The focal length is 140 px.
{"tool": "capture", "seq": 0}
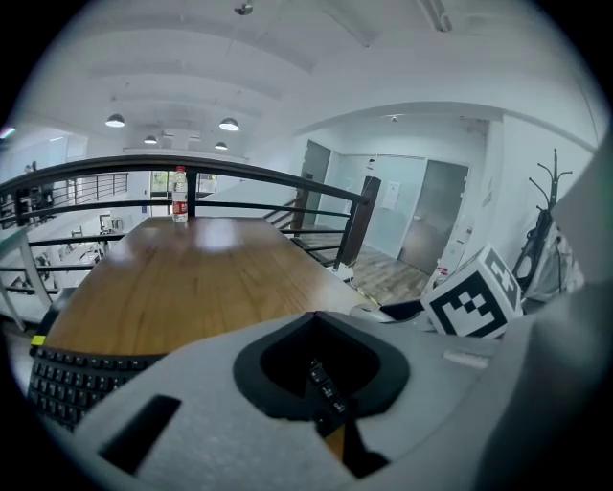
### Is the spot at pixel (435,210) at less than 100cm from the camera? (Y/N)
N

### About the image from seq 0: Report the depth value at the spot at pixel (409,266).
291cm

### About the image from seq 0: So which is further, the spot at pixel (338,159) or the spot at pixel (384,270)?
The spot at pixel (338,159)

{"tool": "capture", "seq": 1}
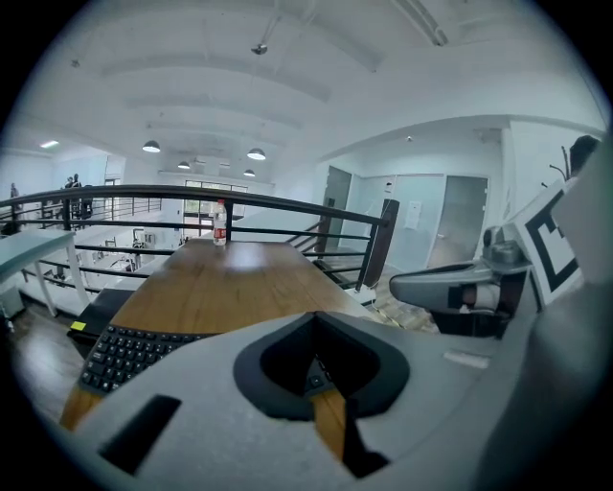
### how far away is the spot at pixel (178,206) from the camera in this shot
582cm

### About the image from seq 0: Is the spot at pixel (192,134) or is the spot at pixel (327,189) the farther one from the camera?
The spot at pixel (192,134)

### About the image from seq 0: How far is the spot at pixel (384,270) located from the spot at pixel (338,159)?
357cm

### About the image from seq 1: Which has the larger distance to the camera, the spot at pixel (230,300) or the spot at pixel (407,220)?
The spot at pixel (407,220)

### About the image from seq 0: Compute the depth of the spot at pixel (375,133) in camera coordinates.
304cm

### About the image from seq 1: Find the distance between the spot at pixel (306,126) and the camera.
353cm

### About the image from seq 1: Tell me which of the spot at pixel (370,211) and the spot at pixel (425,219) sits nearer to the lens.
The spot at pixel (425,219)

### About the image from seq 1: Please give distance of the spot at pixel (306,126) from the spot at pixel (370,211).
316cm

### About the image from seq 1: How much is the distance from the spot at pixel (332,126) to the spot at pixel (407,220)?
273cm

